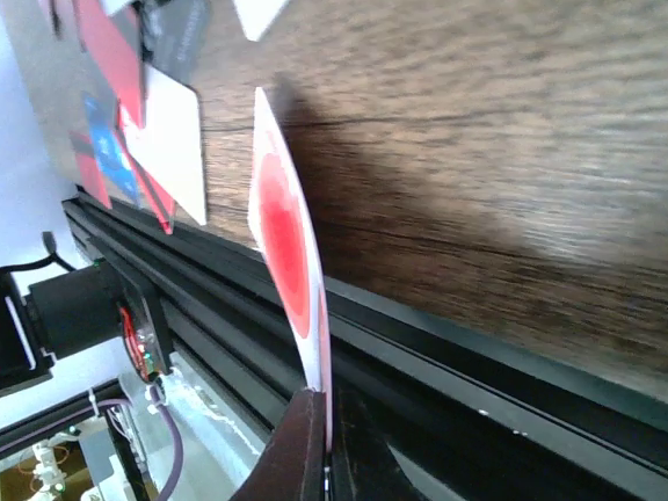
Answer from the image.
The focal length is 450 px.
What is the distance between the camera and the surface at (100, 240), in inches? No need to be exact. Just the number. 16
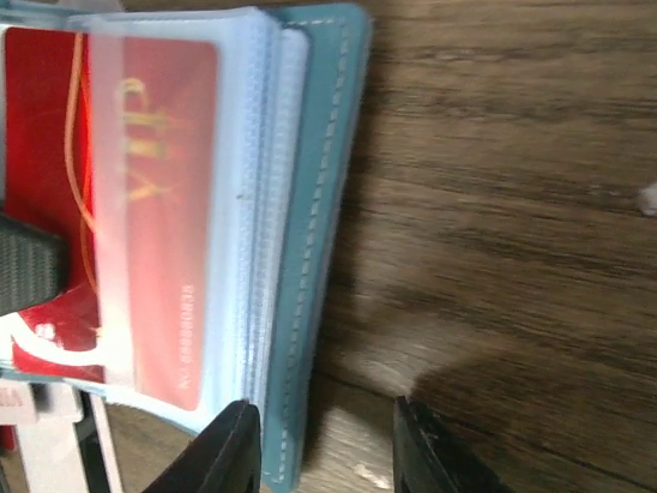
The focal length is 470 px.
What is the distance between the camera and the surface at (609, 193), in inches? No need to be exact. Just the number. 3
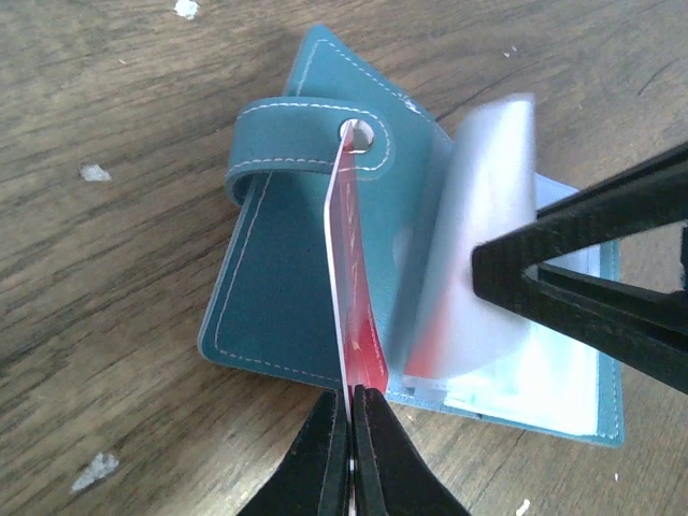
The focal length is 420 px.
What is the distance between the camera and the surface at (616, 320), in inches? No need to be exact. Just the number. 4
